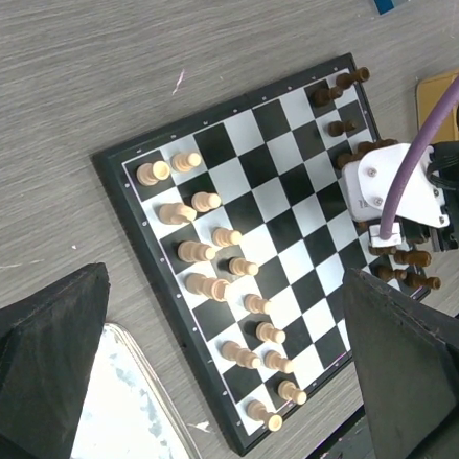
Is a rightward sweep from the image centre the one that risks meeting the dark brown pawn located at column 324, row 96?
yes
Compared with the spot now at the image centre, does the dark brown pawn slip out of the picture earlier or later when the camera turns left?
earlier
